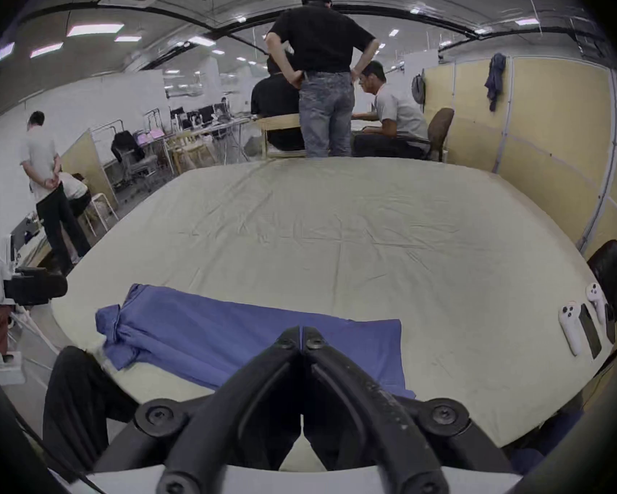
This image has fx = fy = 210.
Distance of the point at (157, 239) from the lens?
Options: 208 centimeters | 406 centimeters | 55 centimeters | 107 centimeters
55 centimeters
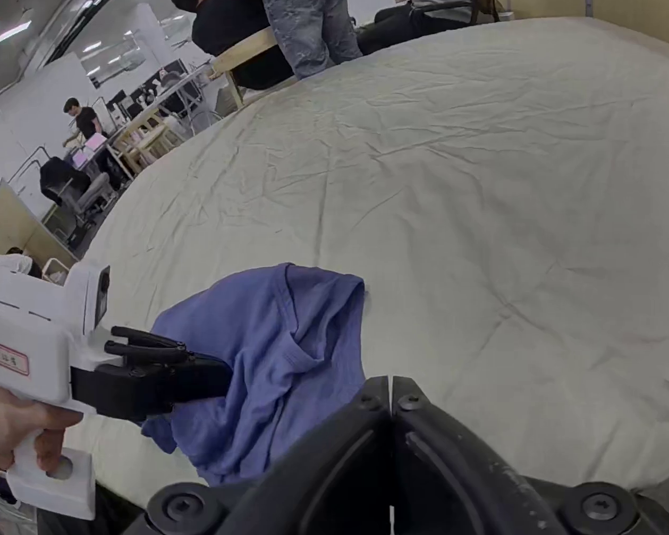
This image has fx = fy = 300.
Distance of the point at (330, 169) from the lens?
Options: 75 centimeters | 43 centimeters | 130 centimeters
43 centimeters
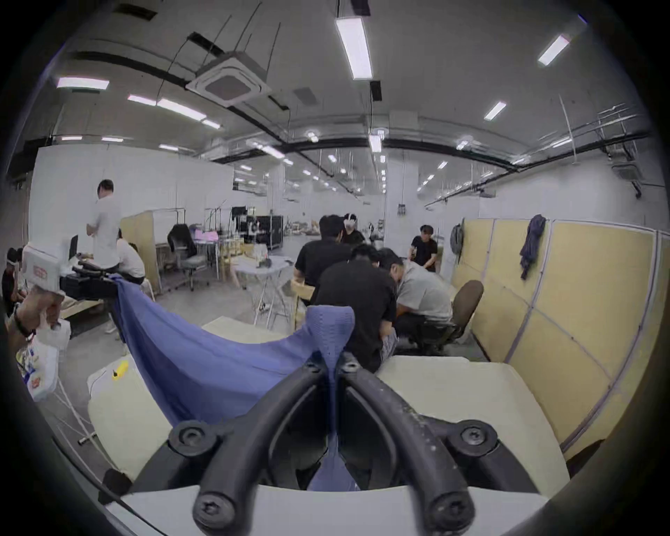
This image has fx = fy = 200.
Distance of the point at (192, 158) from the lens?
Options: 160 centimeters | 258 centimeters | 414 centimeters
414 centimeters
